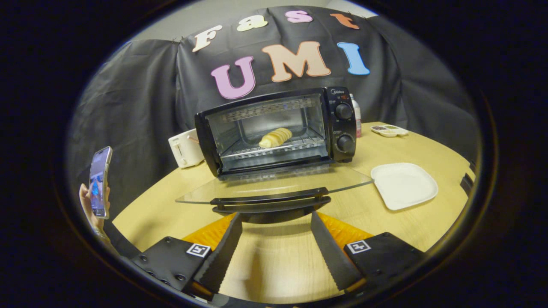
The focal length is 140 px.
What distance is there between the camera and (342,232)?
0.296 feet

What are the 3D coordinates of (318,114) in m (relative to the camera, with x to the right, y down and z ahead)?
(0.096, -0.121, 0.302)

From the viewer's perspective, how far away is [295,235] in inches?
6.49

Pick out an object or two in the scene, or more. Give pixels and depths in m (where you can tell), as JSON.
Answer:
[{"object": "oven", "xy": [276, 130], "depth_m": 0.335}, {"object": "small dish", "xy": [389, 130], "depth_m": 0.469}, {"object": "bottle", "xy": [357, 116]}, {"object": "wire rack", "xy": [274, 149]}, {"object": "white plate", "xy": [403, 185]}, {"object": "phone", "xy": [99, 181]}]

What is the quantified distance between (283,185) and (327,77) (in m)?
0.718

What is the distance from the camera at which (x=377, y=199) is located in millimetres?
191

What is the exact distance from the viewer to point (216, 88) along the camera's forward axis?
71.5 cm

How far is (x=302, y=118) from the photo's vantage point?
0.478 m

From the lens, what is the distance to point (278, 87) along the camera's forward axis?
2.223ft

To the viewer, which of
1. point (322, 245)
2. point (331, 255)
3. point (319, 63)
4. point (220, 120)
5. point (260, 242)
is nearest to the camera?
point (331, 255)

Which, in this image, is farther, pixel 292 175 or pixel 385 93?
pixel 385 93

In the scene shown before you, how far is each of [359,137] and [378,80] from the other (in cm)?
54.8

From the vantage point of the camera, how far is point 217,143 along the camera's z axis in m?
0.306

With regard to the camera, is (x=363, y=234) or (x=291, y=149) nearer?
(x=363, y=234)

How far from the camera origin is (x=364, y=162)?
0.322 metres

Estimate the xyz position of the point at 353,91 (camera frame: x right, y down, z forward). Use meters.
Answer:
(0.442, -0.456, 0.628)

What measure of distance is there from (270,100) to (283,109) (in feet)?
0.259

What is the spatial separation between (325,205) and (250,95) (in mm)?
753
